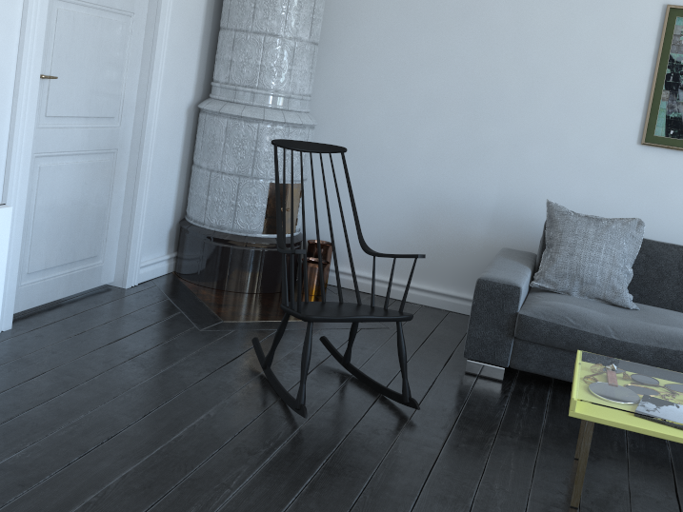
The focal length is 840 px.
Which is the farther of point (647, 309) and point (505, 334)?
point (647, 309)

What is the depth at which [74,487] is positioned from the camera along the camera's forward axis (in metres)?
2.60

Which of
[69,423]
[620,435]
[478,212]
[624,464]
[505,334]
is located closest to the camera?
[69,423]

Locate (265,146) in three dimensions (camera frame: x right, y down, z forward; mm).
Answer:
(-439, -635, 4826)

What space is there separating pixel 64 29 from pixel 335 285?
2405 mm

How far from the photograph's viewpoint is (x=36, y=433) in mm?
2902

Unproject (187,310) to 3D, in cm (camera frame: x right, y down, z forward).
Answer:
(-81, 28, 449)

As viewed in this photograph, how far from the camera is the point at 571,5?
478 centimetres

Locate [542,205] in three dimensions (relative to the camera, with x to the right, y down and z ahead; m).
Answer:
(1.21, -0.31, 5.01)

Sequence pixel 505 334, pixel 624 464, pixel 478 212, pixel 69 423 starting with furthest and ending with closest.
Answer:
pixel 478 212 → pixel 505 334 → pixel 624 464 → pixel 69 423

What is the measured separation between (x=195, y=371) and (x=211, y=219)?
57.9 inches

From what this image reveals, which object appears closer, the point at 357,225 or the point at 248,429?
the point at 248,429

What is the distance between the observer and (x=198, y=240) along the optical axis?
4.97m

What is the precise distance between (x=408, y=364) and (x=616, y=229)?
4.36ft

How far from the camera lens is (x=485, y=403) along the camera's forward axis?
3764mm

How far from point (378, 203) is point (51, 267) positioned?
2.04 metres

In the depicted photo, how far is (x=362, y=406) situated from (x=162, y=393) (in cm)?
81

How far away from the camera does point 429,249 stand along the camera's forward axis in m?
5.27

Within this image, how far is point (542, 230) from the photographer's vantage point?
5037mm

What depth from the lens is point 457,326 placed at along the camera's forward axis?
4.94 meters

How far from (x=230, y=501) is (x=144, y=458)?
1.22ft

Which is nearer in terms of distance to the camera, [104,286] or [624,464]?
[624,464]

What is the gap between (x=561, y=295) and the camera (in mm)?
4340
